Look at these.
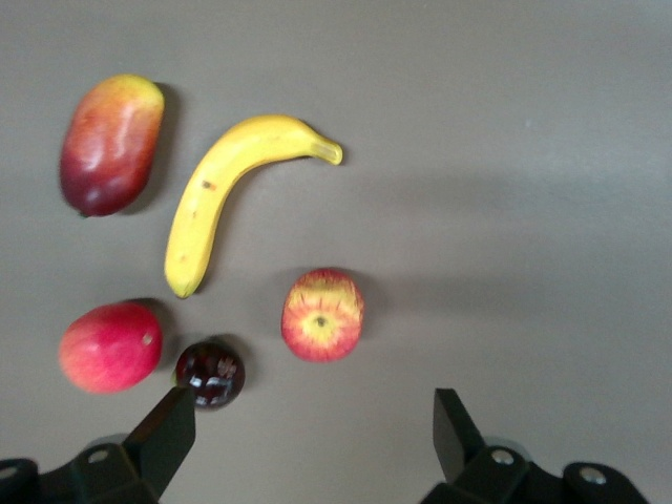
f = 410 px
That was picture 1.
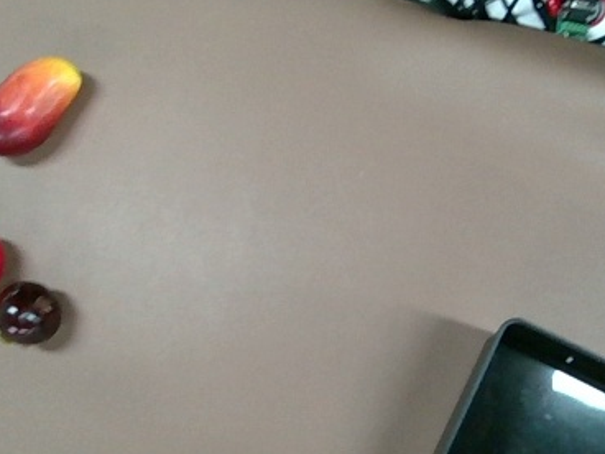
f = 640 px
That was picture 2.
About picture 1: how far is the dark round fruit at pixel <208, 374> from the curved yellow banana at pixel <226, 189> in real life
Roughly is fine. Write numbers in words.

Fifteen centimetres

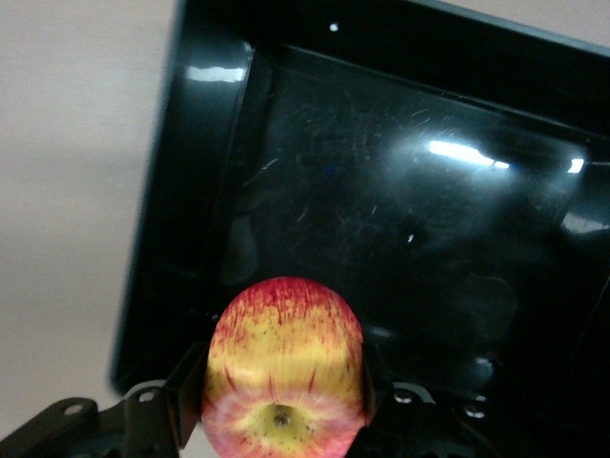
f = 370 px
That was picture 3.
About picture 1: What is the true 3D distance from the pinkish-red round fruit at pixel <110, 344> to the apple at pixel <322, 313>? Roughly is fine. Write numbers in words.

Seventeen centimetres

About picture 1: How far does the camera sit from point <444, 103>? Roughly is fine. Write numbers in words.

Thirty-four centimetres

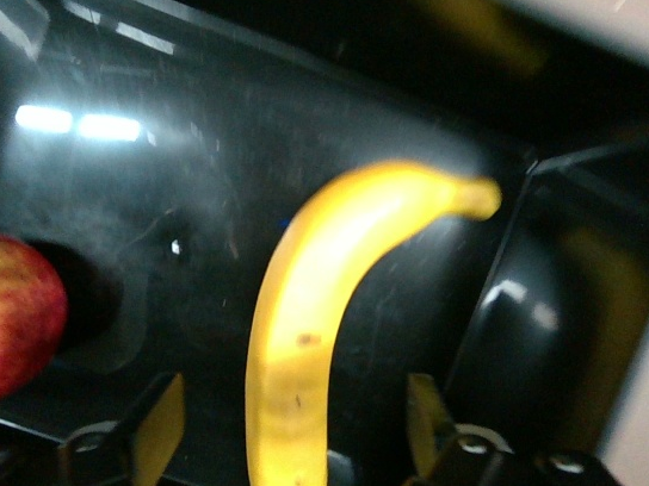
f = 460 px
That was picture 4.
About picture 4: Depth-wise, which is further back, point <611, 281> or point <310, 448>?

Point <310, 448>

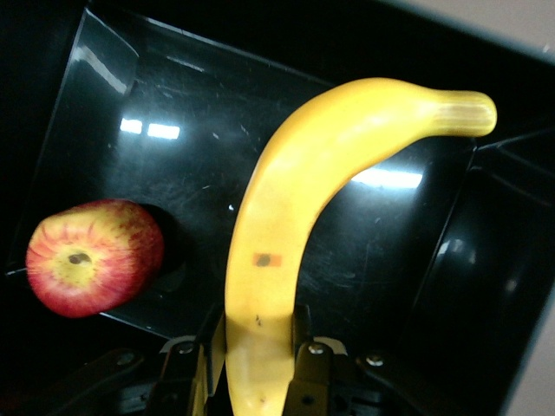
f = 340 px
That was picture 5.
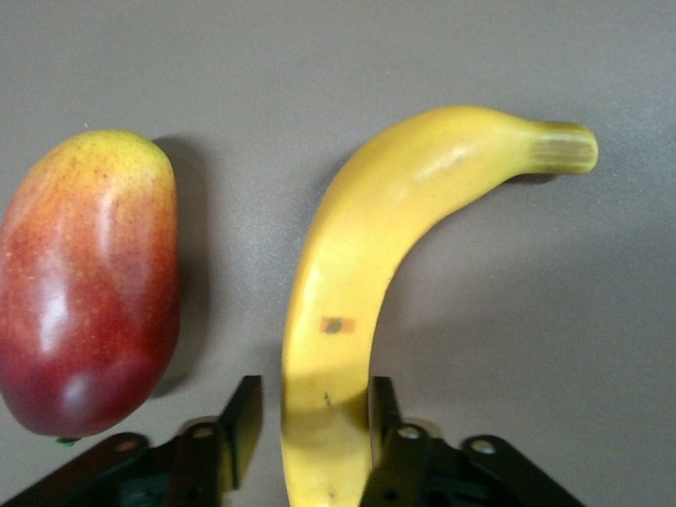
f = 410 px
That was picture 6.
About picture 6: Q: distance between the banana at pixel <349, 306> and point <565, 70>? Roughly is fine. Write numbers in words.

Twelve centimetres

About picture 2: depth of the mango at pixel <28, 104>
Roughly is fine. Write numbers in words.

Sixty-three centimetres

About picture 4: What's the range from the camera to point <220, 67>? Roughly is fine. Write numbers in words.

Twenty-one centimetres

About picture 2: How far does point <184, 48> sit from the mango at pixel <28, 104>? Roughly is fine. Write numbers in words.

Seventeen centimetres

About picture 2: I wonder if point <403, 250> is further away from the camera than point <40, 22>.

No

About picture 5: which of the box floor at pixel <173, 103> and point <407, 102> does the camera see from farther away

The box floor at pixel <173, 103>

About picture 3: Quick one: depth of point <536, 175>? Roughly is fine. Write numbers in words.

Twenty-six centimetres

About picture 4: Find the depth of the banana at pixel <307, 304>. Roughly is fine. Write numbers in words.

Eighteen centimetres

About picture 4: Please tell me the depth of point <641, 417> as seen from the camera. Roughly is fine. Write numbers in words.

Twenty-four centimetres

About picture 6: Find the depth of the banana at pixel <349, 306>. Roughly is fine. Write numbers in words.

Thirteen centimetres

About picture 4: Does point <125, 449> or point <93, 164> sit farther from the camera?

Point <93, 164>

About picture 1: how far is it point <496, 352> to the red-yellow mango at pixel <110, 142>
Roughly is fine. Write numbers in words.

Thirty-seven centimetres

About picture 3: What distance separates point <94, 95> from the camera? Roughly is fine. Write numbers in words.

Twenty-eight centimetres

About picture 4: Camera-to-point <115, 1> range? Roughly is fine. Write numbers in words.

Twenty-one centimetres

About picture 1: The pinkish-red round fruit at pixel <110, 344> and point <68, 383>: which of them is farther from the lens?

Point <68, 383>

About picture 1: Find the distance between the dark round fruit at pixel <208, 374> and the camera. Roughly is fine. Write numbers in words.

Thirty-four centimetres

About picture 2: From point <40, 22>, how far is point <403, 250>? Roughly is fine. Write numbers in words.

Forty-six centimetres

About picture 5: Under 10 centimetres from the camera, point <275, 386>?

No

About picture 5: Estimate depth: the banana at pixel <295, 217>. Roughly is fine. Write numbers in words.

Thirteen centimetres

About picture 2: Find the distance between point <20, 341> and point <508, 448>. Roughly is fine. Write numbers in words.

Forty-six centimetres

